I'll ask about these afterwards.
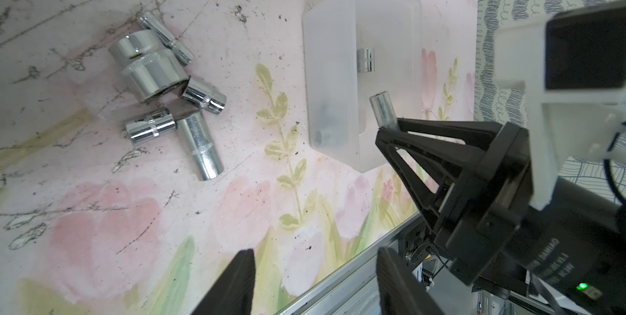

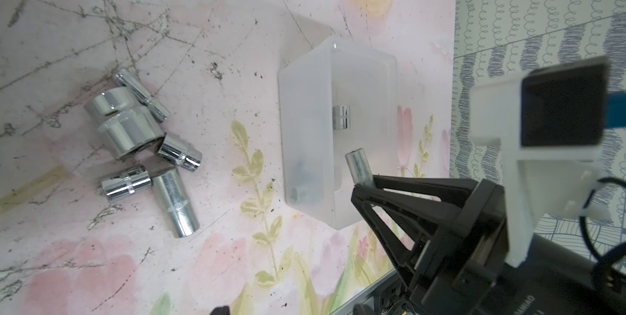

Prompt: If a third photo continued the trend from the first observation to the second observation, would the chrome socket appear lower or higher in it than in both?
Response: lower

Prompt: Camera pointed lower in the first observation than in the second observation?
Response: yes

